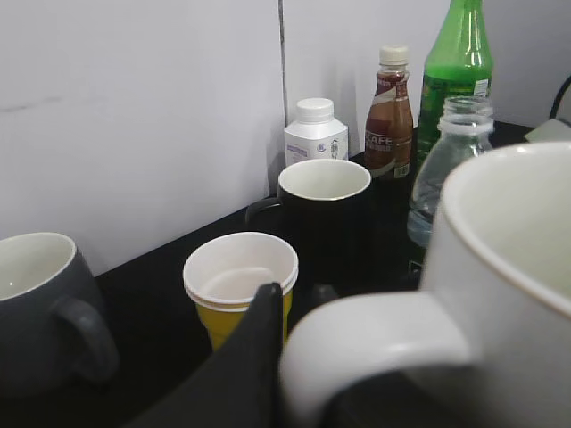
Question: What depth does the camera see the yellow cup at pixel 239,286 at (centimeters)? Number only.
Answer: 27

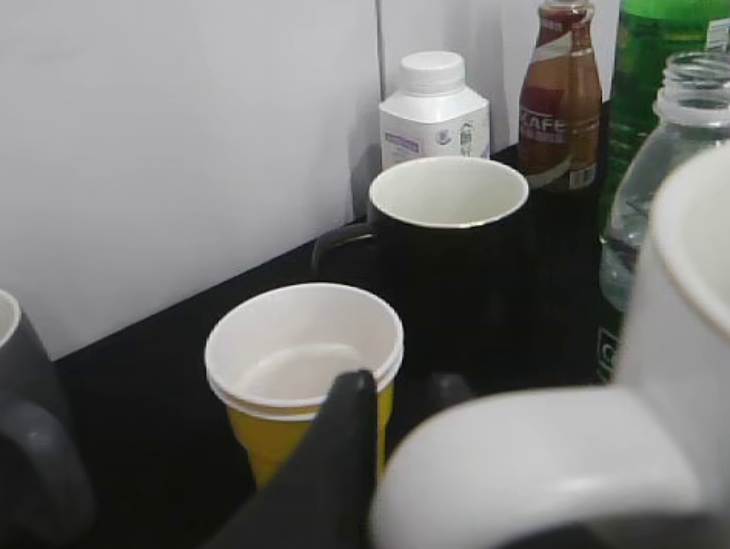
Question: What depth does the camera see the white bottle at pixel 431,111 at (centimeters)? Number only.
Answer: 41

